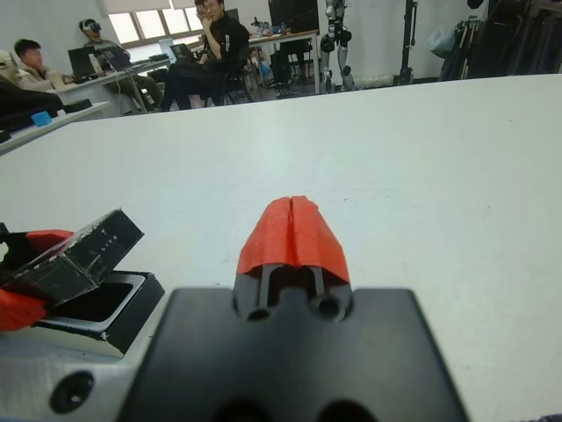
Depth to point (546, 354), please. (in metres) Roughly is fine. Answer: It's 0.12 metres away.
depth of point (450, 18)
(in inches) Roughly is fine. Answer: It's roughly 93 inches from the lens.
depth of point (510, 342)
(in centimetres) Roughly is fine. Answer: I'd say 12 centimetres.
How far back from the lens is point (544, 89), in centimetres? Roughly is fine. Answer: 41 centimetres or so.
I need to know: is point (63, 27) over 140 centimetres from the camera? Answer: Yes.
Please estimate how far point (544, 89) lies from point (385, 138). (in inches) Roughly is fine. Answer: I'd say 13 inches.
